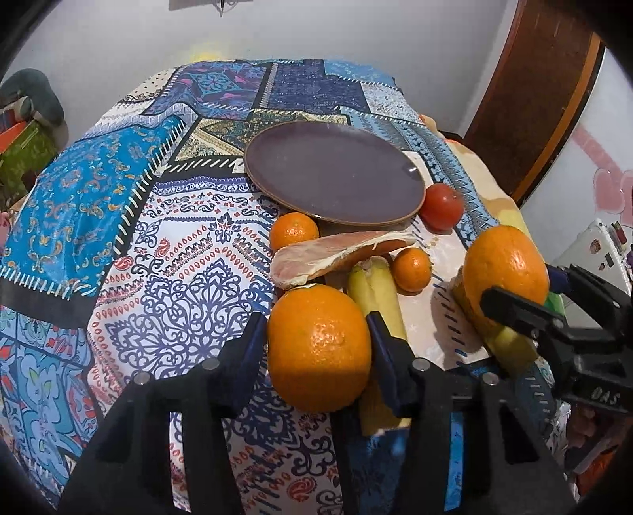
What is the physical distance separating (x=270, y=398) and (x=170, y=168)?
9.63 inches

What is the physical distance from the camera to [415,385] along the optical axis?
68mm

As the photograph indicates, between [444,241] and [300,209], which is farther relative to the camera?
[444,241]

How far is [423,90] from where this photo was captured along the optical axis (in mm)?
1359

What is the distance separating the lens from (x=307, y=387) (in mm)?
88

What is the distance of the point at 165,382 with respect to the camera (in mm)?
64

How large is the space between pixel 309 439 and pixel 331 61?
70.0cm

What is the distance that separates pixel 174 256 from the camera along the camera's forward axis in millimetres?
167

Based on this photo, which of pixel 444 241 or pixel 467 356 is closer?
pixel 467 356

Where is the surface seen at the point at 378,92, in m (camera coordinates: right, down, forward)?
(0.139, -0.367, 0.448)

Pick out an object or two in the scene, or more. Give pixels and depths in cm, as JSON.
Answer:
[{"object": "purple plate", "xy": [336, 170], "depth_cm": 25.3}, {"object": "large orange", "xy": [316, 356], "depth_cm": 8.8}, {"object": "banana", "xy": [376, 293], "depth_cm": 14.2}]

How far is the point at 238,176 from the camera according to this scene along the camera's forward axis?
221 mm

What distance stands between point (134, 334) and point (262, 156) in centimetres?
19.7

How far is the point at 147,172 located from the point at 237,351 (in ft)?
0.722

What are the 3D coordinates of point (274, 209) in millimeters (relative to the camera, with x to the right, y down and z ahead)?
(-37, -40, 208)

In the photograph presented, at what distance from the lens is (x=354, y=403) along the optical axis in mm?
121

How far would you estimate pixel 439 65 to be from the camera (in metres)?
1.170
